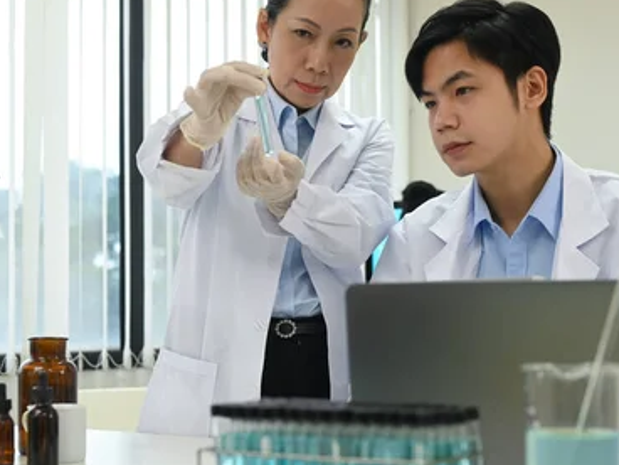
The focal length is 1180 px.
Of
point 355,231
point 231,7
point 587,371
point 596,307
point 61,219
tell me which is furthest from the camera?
point 231,7

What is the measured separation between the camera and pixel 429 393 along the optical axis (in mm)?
1081

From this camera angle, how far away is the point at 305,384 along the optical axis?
197 centimetres

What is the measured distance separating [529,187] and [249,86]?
1.60 ft

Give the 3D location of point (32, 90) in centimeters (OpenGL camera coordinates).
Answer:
(-85, 43, -359)

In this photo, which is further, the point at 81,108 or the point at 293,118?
the point at 81,108

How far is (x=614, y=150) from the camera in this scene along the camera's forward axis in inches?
191

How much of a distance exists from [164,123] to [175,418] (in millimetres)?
494

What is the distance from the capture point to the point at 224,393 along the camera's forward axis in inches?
77.2

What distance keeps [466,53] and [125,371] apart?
2336 mm

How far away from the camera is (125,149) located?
394cm

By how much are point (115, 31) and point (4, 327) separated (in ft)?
3.52

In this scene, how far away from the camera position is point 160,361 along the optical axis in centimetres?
203

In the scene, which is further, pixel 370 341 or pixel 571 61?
pixel 571 61

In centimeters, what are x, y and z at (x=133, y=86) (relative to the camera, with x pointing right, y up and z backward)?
(-59, 49, -398)

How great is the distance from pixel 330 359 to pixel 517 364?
0.91 meters

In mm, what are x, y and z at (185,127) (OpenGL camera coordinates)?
(-203, 172, -1935)

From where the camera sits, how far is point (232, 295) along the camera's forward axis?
1974 mm

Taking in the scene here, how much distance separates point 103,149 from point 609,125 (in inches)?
84.6

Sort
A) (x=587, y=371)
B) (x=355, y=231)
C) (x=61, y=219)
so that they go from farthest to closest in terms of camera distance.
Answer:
1. (x=61, y=219)
2. (x=355, y=231)
3. (x=587, y=371)

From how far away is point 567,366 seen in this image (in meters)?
0.88

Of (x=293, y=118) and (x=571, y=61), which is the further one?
(x=571, y=61)

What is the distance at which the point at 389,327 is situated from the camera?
3.52ft
